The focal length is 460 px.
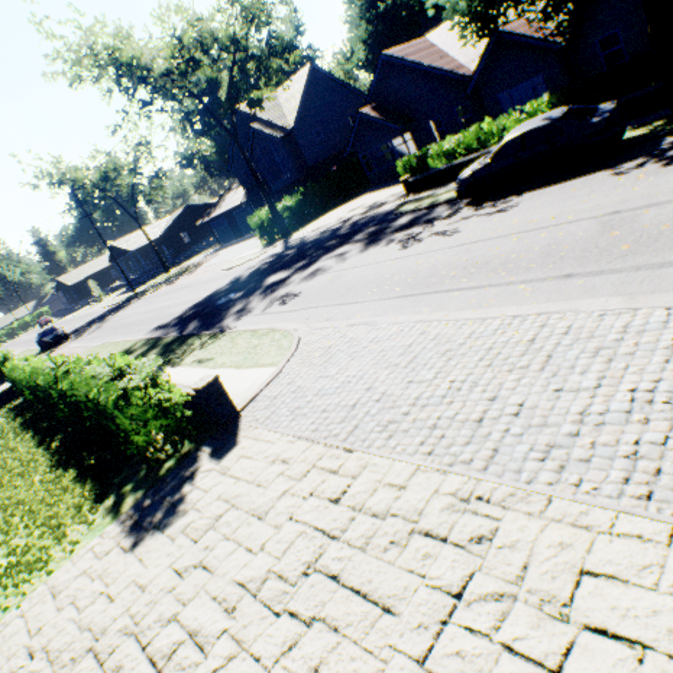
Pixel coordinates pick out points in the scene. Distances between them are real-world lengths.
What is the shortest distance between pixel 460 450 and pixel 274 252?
23190 millimetres

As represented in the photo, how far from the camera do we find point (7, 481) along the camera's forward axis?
11.5 meters

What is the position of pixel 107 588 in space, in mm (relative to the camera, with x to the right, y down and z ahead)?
(-2991, 3245, 6046)

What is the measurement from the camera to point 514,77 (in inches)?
979

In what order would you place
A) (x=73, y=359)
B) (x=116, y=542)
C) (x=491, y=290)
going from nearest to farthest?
(x=116, y=542), (x=491, y=290), (x=73, y=359)

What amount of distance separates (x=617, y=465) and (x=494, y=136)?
57.5ft

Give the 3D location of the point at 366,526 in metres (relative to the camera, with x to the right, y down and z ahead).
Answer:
(0.29, 1.97, 5.10)

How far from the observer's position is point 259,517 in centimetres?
599

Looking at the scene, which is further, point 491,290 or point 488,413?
point 491,290

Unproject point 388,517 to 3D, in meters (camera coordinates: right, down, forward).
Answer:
(0.52, 1.87, 5.08)

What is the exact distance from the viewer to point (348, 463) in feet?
20.3

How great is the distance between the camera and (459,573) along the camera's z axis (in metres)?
4.20

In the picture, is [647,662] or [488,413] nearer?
[647,662]

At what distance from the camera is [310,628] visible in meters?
4.33

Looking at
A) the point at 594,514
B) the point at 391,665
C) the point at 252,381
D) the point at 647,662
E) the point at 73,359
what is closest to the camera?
the point at 647,662

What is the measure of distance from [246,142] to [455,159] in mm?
27529

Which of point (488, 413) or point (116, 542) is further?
point (116, 542)

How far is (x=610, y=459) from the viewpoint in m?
4.54

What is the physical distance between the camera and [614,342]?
19.4 ft

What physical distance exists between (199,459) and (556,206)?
997cm

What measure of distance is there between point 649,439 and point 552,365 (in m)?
1.59

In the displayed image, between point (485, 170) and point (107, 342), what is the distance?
2125 centimetres

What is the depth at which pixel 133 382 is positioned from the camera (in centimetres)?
772
